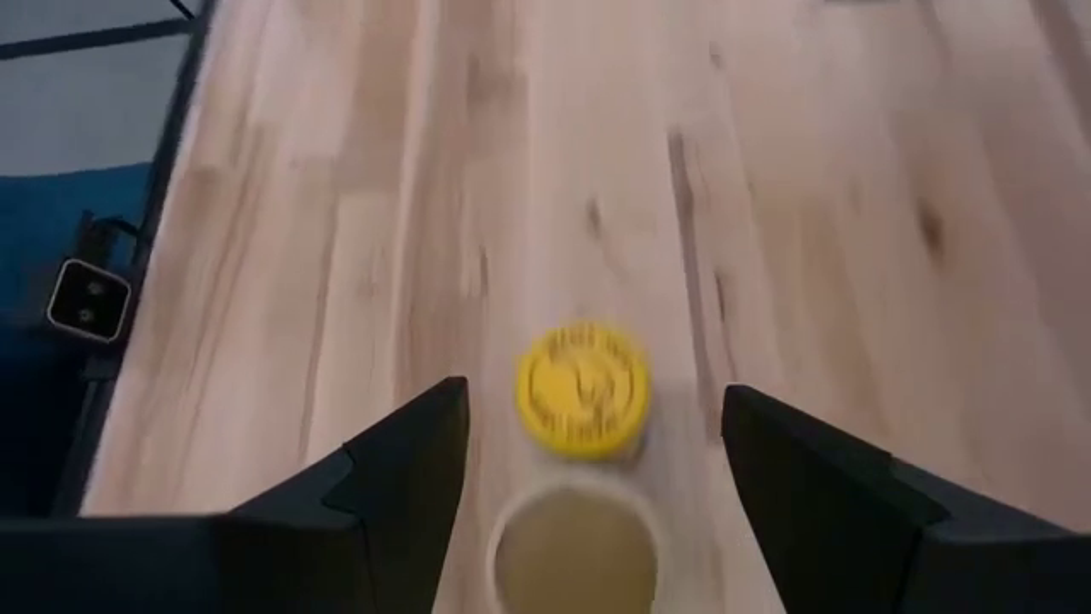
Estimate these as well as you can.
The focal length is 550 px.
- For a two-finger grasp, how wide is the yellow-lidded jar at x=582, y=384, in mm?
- 47 millimeters.
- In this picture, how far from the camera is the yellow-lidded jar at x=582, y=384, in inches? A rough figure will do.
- 8 inches.
